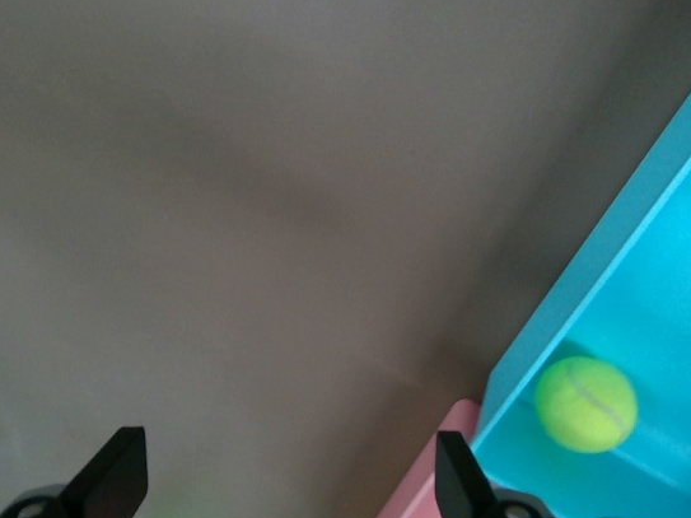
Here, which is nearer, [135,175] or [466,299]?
[466,299]

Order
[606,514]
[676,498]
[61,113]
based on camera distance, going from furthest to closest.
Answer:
[61,113] > [676,498] > [606,514]

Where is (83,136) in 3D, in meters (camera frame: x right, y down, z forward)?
(-0.241, -0.112, 0.442)

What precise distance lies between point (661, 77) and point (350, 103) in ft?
0.669

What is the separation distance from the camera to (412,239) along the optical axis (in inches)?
15.64

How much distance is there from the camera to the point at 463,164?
1.203 feet

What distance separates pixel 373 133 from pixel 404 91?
3.7cm

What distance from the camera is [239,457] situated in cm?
52.6

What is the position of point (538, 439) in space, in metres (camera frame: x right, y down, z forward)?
(0.140, 0.131, 0.359)

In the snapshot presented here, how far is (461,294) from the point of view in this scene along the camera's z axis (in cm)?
40.2

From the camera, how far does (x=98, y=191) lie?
1.501 ft

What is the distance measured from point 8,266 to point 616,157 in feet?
1.929

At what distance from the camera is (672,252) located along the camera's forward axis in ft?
1.163

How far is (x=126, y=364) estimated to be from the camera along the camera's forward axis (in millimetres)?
523

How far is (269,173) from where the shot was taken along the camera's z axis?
0.408 meters

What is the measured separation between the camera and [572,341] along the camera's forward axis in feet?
1.285

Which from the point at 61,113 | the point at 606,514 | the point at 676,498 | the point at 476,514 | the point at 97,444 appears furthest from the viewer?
the point at 97,444

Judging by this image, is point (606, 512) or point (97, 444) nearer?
point (606, 512)

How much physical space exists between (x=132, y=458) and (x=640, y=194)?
11.66 inches

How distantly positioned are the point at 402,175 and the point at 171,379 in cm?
32.7

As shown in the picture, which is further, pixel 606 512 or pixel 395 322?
pixel 395 322

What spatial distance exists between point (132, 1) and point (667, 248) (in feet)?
1.468

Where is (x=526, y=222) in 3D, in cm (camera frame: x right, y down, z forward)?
(13.4, -2.7, 37.0)
